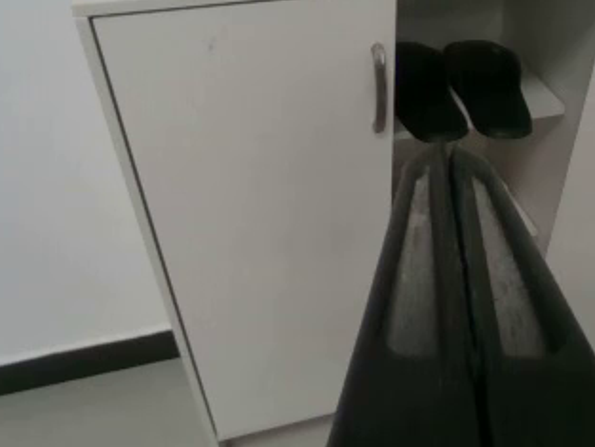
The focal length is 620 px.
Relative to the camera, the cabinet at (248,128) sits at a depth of 59.5 centimetres.
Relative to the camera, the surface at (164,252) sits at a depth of 67.1 centimetres.
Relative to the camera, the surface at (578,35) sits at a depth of 68.7 centimetres.
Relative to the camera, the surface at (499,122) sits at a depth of 72.5 centimetres.
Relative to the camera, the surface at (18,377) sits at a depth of 119.7 centimetres.
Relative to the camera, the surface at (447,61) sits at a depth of 82.6 centimetres.
